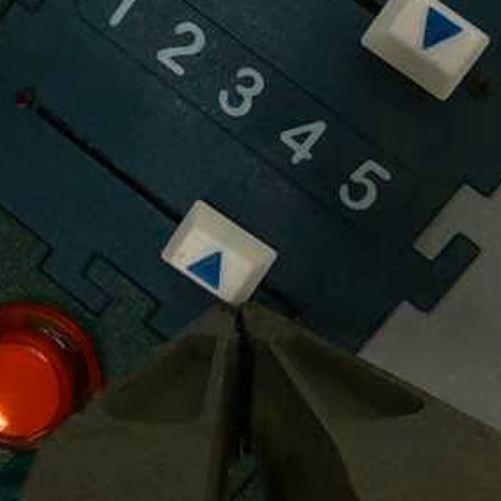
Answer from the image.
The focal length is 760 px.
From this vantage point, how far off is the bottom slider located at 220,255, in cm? 14 centimetres.
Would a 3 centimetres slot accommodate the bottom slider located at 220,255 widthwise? Yes.
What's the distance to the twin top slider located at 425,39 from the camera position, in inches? 5 inches.
